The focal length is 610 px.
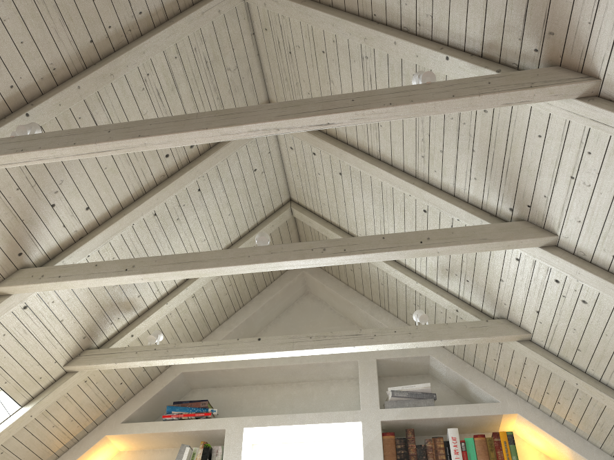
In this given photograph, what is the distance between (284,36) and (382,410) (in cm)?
178

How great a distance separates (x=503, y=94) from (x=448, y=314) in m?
1.44

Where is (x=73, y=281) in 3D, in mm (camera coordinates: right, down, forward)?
(-895, 194, 2299)

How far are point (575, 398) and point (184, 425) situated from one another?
1.88 metres

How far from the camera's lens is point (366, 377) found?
3097 millimetres

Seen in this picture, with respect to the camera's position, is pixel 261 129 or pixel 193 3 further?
pixel 193 3

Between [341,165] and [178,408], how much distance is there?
59.4 inches

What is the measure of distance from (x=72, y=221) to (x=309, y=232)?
140 centimetres

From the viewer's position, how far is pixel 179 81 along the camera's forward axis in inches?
100

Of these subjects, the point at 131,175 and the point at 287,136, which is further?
the point at 287,136

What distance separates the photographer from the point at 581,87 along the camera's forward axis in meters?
1.70

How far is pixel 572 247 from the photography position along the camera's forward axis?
210 cm

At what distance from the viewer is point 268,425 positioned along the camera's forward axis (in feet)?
9.78

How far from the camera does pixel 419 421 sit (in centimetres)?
292

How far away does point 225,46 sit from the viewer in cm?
263

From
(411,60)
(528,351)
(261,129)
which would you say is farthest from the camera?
(528,351)

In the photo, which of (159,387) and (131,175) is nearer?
(131,175)

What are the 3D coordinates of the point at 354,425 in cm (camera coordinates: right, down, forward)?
(24, 98, 295)

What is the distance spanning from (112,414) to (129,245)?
3.44ft

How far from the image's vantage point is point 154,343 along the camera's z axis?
3.14 m

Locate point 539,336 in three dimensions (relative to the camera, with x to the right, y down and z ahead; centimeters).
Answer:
(97, 45, 252)

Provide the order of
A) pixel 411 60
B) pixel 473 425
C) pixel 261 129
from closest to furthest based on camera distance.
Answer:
1. pixel 261 129
2. pixel 411 60
3. pixel 473 425

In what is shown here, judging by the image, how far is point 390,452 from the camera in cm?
283
